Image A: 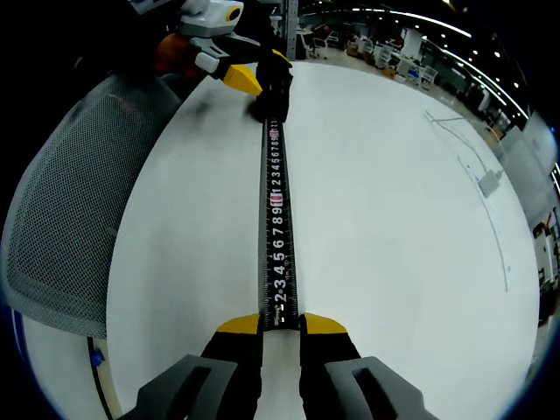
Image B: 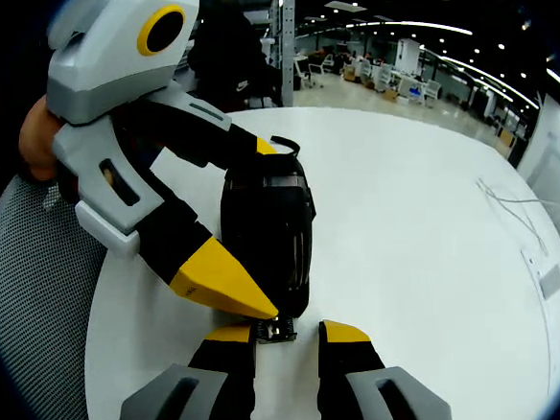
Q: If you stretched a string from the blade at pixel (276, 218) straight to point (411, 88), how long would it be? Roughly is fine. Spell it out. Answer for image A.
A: seventy centimetres
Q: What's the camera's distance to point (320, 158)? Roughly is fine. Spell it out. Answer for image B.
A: twenty-five centimetres
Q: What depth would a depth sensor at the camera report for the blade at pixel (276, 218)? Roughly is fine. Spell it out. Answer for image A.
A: fifteen centimetres
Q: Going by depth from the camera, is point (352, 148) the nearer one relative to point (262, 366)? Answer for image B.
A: no
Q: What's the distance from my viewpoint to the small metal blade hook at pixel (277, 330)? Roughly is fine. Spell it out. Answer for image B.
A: eleven centimetres
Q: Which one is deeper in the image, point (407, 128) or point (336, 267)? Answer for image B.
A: point (407, 128)
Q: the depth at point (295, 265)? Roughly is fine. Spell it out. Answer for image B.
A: nine centimetres
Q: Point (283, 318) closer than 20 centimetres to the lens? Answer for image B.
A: yes
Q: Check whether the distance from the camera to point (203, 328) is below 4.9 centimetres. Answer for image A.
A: no
